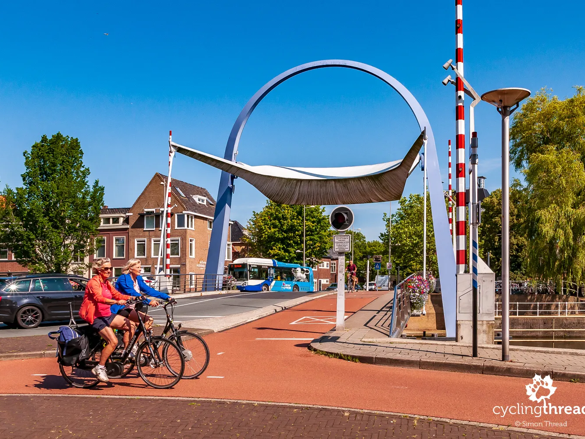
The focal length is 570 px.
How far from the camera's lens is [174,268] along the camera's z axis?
53044mm

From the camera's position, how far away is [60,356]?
6895mm

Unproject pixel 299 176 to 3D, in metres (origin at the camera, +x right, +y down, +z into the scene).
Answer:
(0.29, -1.83, 24.18)

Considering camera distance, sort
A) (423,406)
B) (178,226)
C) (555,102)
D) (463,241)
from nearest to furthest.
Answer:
(423,406)
(463,241)
(555,102)
(178,226)

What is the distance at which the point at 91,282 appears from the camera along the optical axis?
6.82m

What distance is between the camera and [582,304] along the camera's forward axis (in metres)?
27.8

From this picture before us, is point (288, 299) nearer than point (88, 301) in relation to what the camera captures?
No

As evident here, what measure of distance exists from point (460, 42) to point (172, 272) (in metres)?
43.7

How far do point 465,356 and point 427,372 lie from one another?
1152mm

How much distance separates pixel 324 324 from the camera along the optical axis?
51.4ft

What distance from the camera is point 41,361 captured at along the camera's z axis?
9.39 m

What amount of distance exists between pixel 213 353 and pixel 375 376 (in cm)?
341

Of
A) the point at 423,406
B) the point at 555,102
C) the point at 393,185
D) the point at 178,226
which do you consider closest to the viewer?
the point at 423,406

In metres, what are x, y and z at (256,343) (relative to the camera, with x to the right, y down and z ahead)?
(-0.74, 2.53, 11.69)

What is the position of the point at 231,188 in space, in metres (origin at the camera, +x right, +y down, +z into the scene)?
(-3.22, -1.61, 30.04)

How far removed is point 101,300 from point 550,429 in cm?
494

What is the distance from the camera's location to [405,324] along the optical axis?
1764 cm

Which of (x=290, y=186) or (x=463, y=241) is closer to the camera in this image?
(x=463, y=241)

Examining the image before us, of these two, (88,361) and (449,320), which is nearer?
(88,361)

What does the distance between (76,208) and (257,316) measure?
76.8 feet

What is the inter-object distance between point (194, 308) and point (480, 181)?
1282 cm

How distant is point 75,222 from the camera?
3646cm

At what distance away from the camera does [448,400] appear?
6.47m
